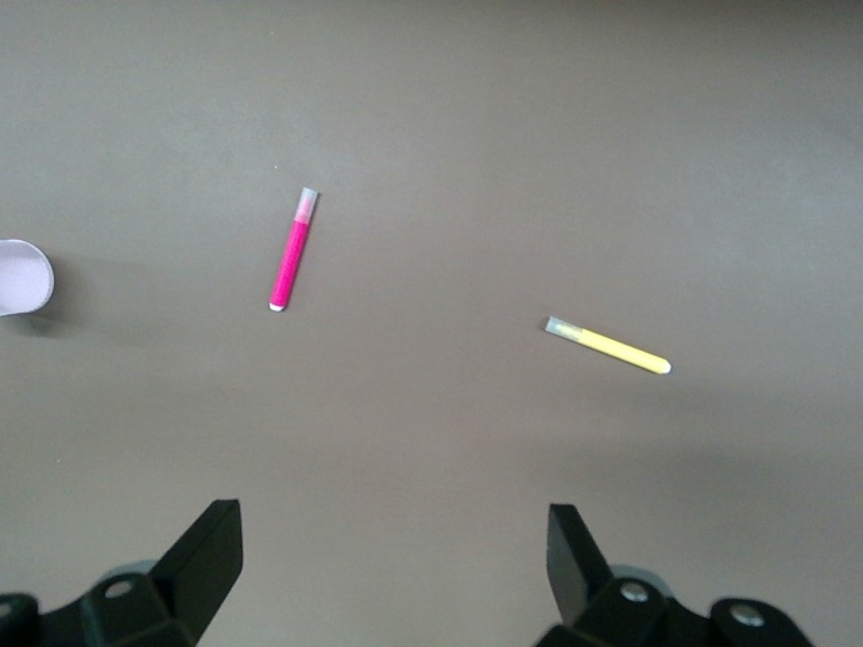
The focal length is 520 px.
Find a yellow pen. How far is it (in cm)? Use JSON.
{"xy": [607, 345], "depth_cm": 53.8}
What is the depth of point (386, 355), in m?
0.57
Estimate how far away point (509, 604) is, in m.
0.60
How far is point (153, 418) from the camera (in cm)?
59.8
